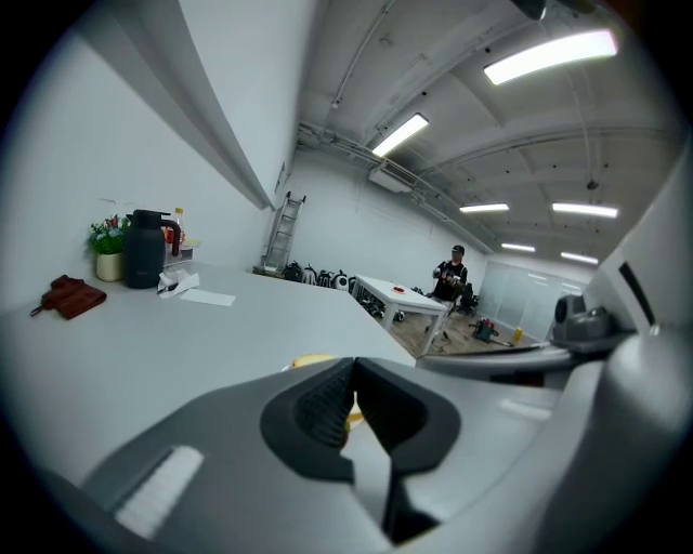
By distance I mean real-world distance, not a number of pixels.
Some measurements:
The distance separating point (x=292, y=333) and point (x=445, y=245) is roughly 5.3 m.
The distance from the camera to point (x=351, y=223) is 3.5 m.
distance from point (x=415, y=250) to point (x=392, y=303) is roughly 3.6 m
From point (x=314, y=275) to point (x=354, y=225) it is 1.5 m.
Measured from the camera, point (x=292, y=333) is 0.4 m away.
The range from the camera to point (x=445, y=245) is 4.6 m.
